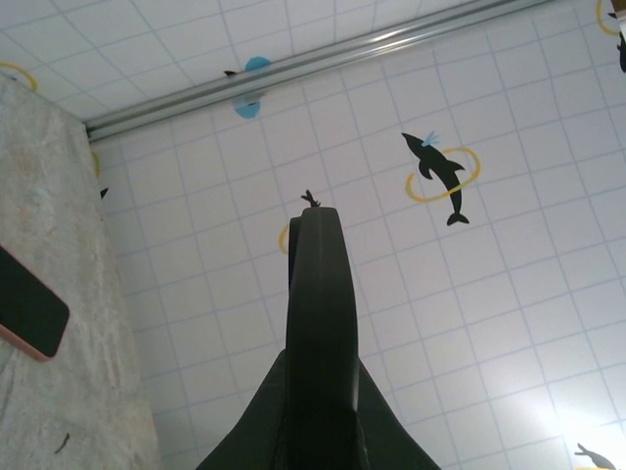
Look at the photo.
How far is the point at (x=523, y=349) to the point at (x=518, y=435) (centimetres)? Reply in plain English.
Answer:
Just about 14.0 cm.
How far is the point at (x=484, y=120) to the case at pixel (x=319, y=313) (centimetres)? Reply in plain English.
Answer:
Just about 70.8 cm.
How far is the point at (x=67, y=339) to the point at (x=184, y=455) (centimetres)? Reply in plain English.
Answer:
Just about 32.4 cm.
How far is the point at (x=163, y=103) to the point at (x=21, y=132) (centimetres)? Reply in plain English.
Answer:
Just about 24.2 cm.
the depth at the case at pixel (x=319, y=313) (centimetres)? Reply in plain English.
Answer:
Close to 6.7 cm.
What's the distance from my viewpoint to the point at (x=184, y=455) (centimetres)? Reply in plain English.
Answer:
It's roughly 64.3 cm from the lens.
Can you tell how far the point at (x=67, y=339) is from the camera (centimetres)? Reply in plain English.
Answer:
I'd say 44.9 cm.
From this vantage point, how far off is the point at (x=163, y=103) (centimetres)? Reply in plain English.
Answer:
66.6 cm from the camera.
